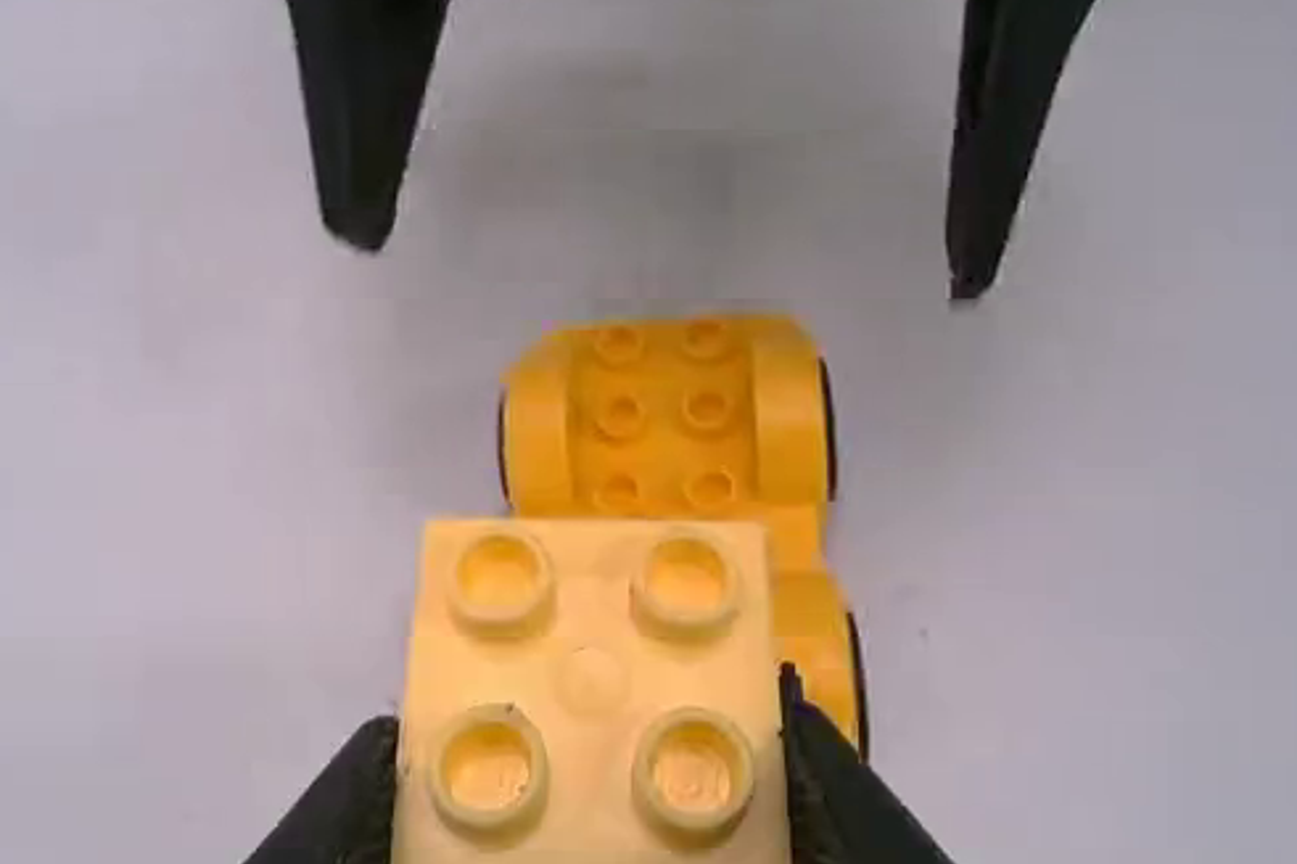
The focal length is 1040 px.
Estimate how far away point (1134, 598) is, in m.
0.179
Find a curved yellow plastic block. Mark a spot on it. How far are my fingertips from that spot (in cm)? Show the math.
Where the fingertips would meet: pixel (590, 767), depth ≈ 9.5 cm
Curved yellow plastic block: pixel (590, 817), depth ≈ 8.1 cm
Forward = object depth − fingertip depth = 8.1 − 9.5 = -1.4 cm
Right of the fingertips ≈ 0.0 cm
Down from the fingertips ≈ -0.1 cm
Distance = √(forward² + right² + down²) = √((-1.4)² + 0.0² + (-0.1)²) = 1.4 cm
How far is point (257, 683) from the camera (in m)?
0.195
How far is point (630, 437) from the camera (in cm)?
18.4
